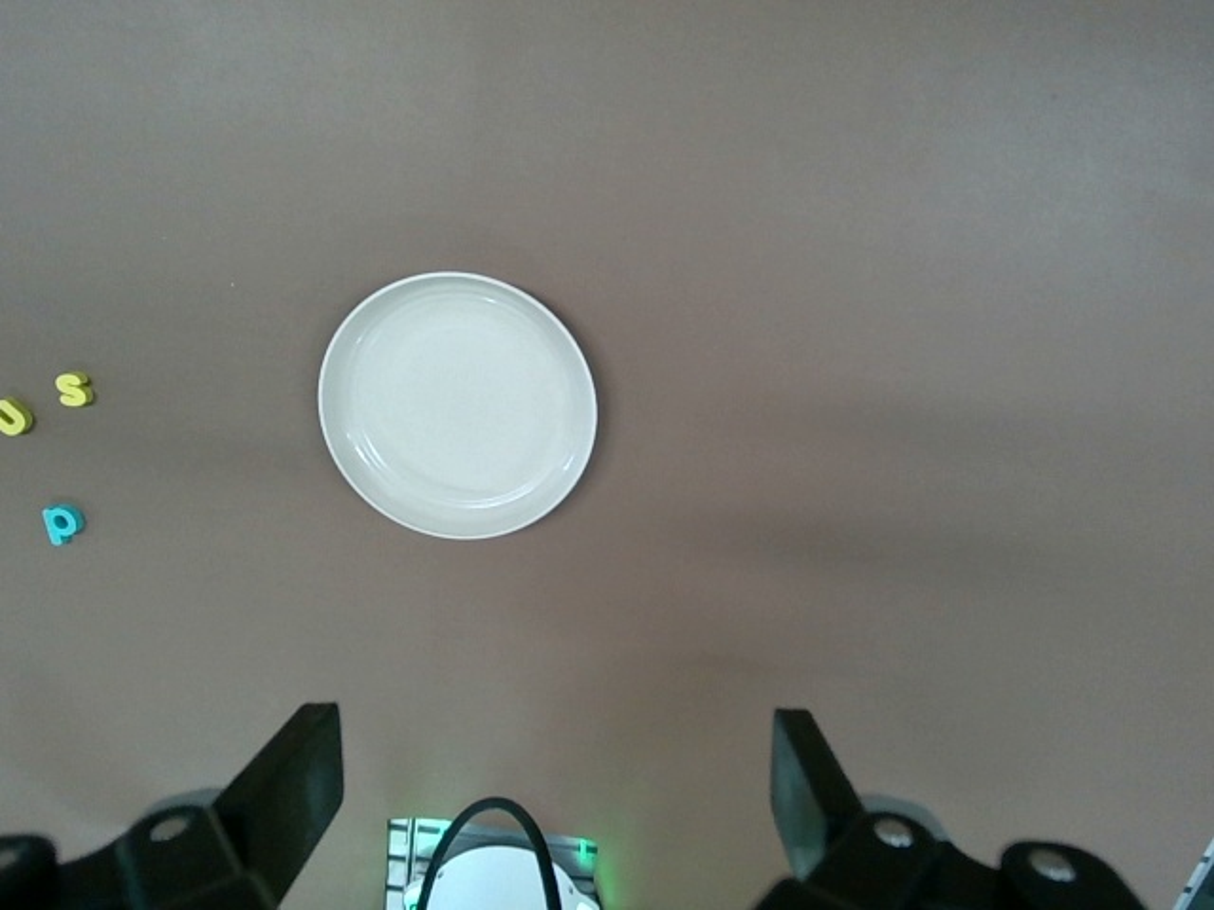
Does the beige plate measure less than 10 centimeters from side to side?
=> no
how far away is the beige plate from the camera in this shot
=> ~54.7 centimeters
